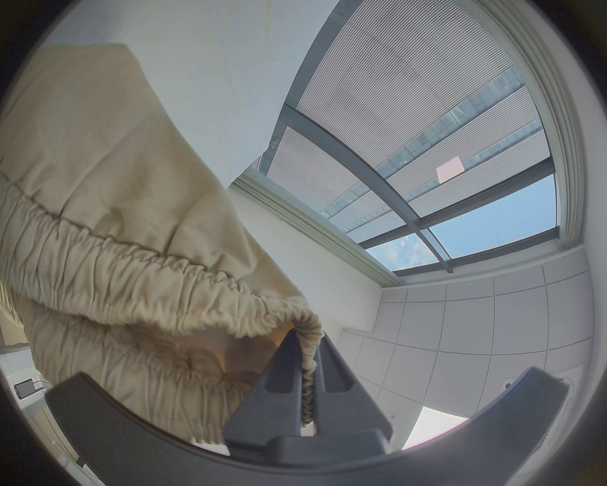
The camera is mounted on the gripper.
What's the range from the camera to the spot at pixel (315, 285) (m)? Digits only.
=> 2.08
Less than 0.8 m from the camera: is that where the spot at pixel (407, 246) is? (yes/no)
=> No
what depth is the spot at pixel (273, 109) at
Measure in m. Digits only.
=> 0.85
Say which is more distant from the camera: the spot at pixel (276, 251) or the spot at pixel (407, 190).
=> spot at pixel (276, 251)
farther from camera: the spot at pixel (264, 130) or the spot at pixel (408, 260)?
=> spot at pixel (408, 260)
